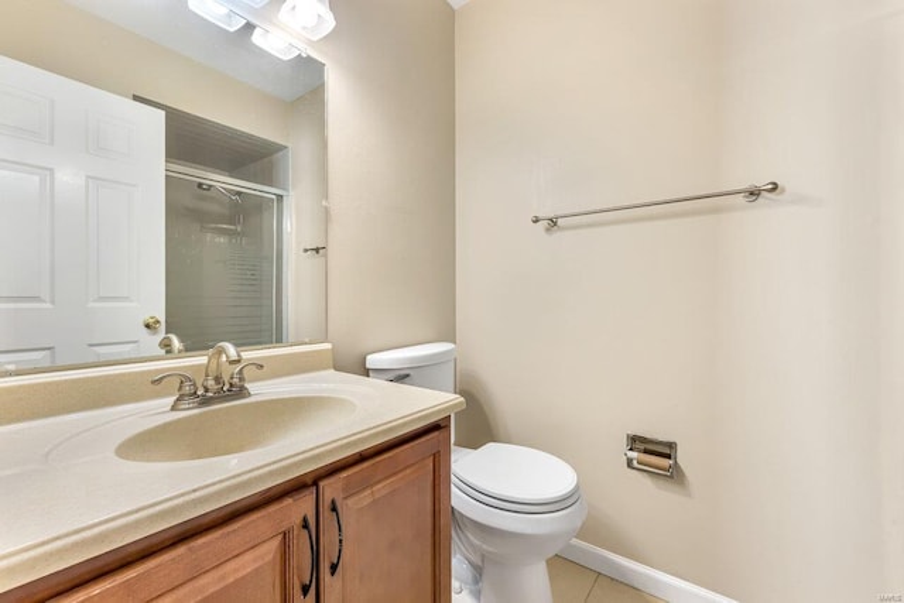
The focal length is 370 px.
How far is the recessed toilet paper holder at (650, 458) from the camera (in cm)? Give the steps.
Edges: (624, 453), (677, 463)
True size ≈ 19.4 cm
Size in pixels = √((677 − 624)² + (463 − 453)²) = 54 px
Distance from the camera = focal length × true size ÷ size in pixels = 370 × 19.4 ÷ 54 = 132.9 cm
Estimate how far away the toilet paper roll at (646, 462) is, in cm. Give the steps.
Edges: (626, 457), (672, 467)
True size ≈ 16.6 cm
Size in pixels = √((672 − 626)² + (467 − 457)²) = 47 px
Distance from the camera = focal length × true size ÷ size in pixels = 370 × 16.6 ÷ 47 = 130.7 cm
